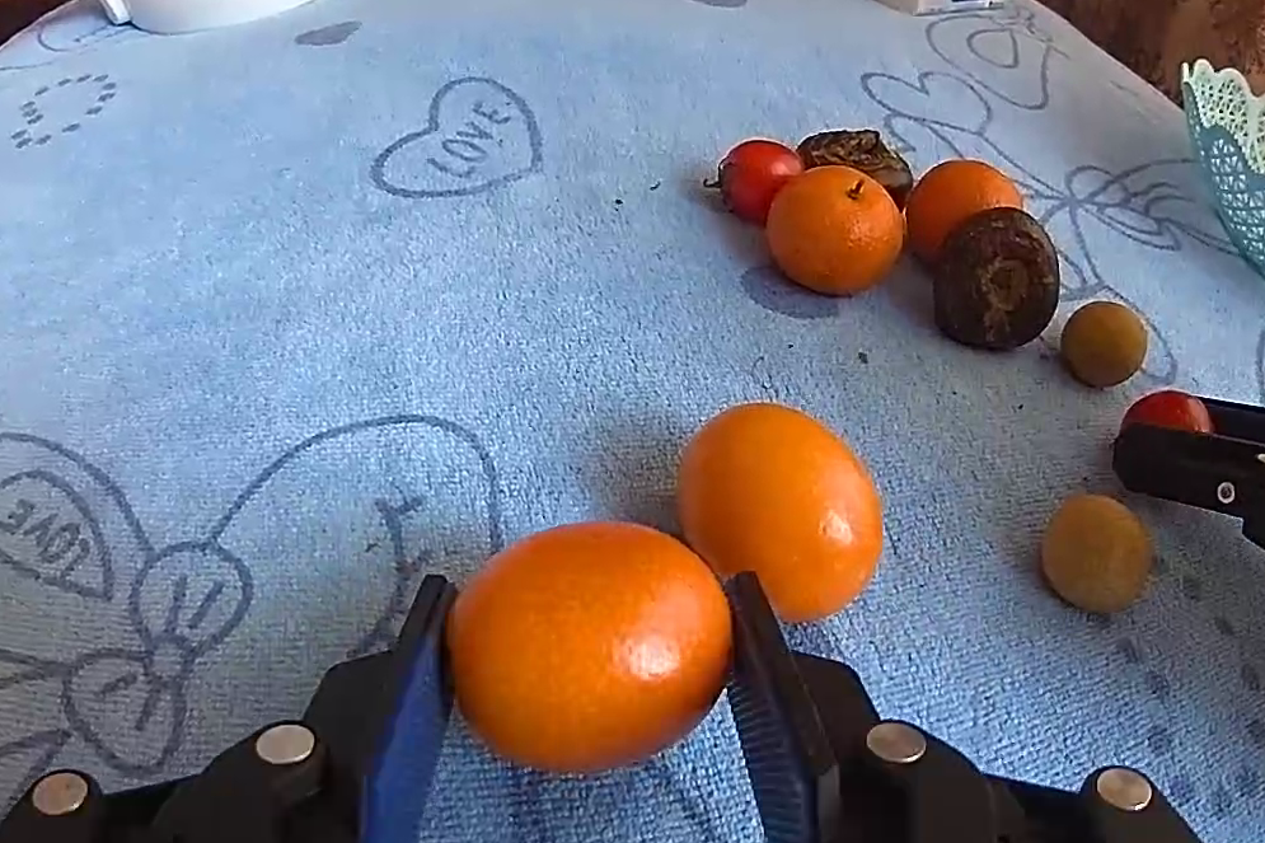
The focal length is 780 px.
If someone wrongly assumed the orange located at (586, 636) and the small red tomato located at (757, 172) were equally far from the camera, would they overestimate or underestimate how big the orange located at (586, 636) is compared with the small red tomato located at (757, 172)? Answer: overestimate
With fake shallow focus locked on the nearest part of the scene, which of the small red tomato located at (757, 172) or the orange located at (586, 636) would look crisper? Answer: the orange
